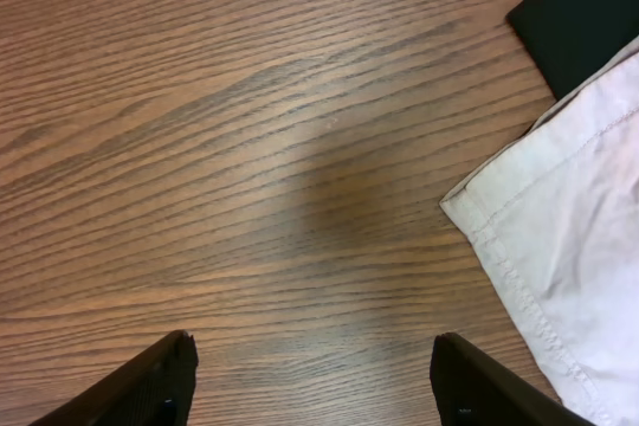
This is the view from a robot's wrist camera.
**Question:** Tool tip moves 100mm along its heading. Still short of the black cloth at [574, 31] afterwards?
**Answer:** yep

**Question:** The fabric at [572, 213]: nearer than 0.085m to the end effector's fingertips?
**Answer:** nope

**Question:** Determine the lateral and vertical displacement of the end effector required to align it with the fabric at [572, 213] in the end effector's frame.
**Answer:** right 156mm, down 26mm

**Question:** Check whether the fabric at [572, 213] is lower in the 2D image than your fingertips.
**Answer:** nope

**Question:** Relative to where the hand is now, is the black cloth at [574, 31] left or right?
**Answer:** right

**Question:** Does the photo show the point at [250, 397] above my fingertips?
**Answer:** nope

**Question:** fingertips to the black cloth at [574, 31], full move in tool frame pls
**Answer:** right 144mm, up 74mm, forward 162mm

